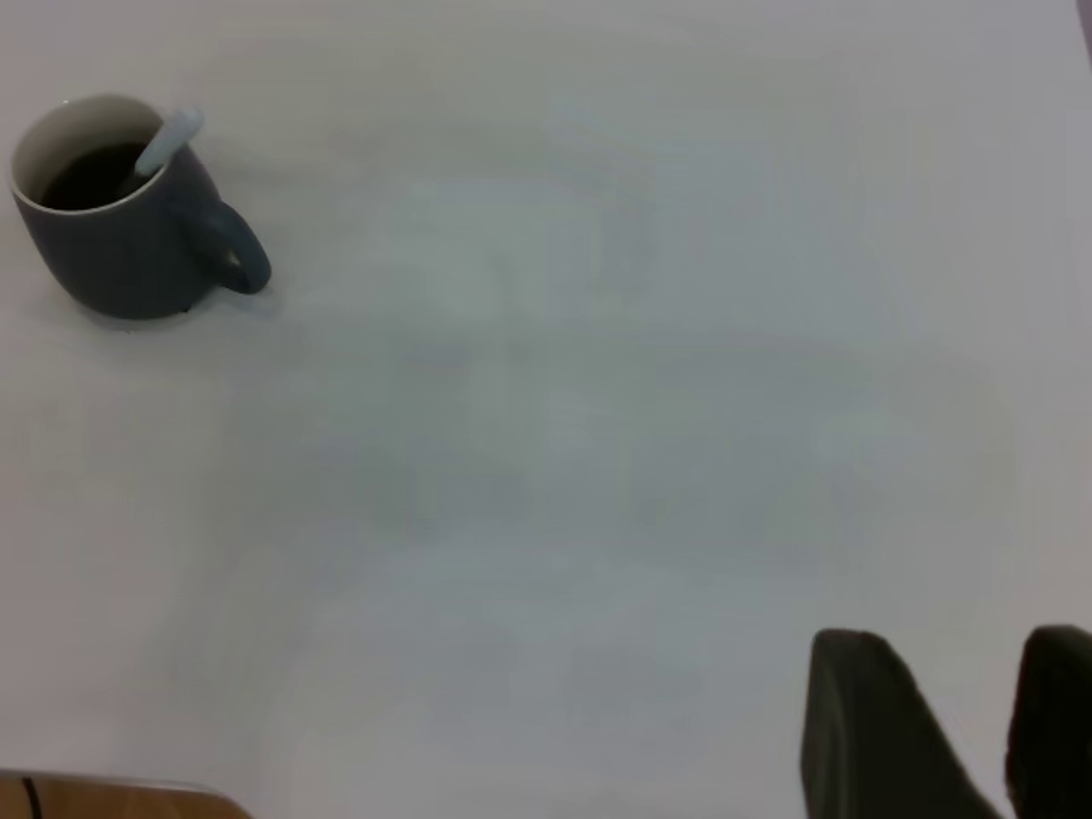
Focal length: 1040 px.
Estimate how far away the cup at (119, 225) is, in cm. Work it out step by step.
Actual size ≈ 9.8 cm
Endpoints: (53, 275), (202, 165)
Apparent size = √((202 − 53)² + (275 − 165)²) = 185 px
Distance from the camera = focal length × actual size / apparent size = 1040 × 9.8 / 185 = 55.1 cm
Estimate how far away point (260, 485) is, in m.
0.526
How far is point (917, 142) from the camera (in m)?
0.642
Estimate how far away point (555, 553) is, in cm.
50.7
